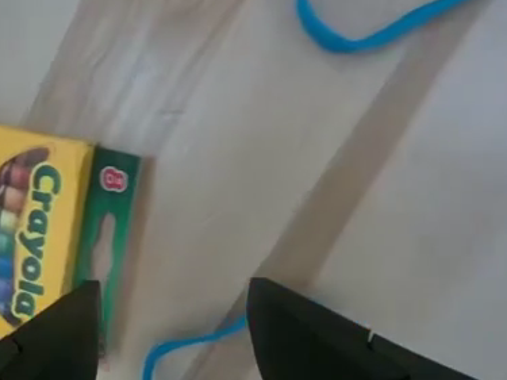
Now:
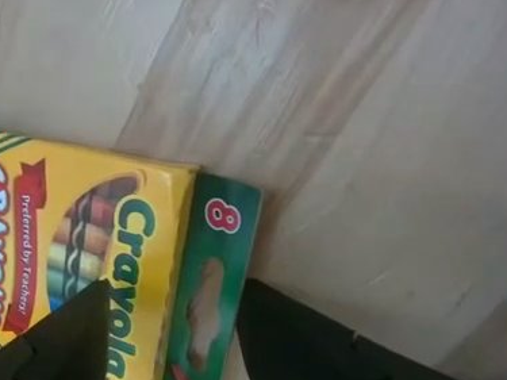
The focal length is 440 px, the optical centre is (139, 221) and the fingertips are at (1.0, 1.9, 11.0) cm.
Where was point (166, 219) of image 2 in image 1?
[70, 181]
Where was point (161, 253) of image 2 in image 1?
[66, 208]
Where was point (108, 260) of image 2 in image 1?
[24, 216]
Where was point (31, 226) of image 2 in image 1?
out of view
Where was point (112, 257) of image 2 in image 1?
[27, 213]
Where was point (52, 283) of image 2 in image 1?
out of view
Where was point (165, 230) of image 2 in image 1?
[69, 189]
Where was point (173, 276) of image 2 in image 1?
[76, 228]
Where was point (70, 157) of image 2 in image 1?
out of view
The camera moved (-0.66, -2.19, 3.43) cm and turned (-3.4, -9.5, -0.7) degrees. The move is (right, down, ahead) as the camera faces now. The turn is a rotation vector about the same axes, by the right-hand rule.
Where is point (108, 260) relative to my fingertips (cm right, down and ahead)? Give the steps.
Match in image 1: (24, 216)
Lens distortion: small
Corrected for the turn = (24, 216) rotated by (3.4, 9.5, 0.7) degrees = (99, 189)
Parallax in y = 189 - 260 = -71 px
Pixels from centre = 189 - 221 = -32 px
Depth = (focal length × move down - pixels from centre × move ahead) / parallax = (440 × (-2.19) - (-32) × 3.43) / (-71) = (-963.6 - (-109.76)) / (-71) = -853.84 / (-71) = 12.0 cm
Right of the camera = (x - centre x) × depth / focal length = (108 - 139) × 12.0 / 440 = -0.8 cm
Down from the camera = (y - centre y) × depth / focal length = (260 - 221) × 12.0 / 440 = 1.1 cm
From the fingertips = (right, down, depth) - fingertips = (-0.8, 1.1, 12.0) - (1.0, 1.9, 11.0) = (-1.8, -0.8, 1.0) cm
Between the fingers? maybe
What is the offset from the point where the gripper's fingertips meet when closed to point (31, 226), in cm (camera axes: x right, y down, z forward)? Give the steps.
Match in image 1: out of view, so can't triangulate
Depth by eye ≈ 12.0 cm
Right of the camera = (x - centre x) × depth / focal length = (31 - 139) × 12.0 / 440 = -2.9 cm
Down from the camera = (y - centre y) × depth / focal length = (226 - 221) × 12.0 / 440 = 0.1 cm
From the fingertips = (right, down, depth) - fingertips = (-2.9, 0.1, 12.0) - (1.0, 1.9, 11.0) = (-3.9, -1.8, 1.0) cm
Between the fingers? no
